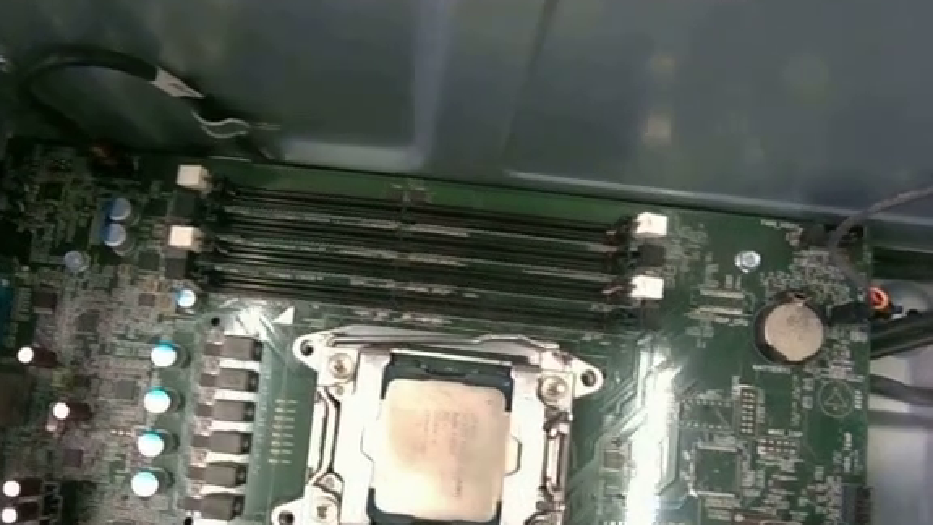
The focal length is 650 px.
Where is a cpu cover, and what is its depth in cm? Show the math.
Location: (551, 436)
Edges: (309, 438), (568, 459)
Size in the image = sqrt((568 - 309)^2 + (459 - 438)^2) = 260 px
Real size ≈ 8.3 cm
Depth = focal length * real size / size in the image = 650 * 8.3 / 260 = 20.8 cm
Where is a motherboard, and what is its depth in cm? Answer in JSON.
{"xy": [724, 436], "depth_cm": 21.3}
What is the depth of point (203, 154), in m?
0.22
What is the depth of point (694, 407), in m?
0.21
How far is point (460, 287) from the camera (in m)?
0.22
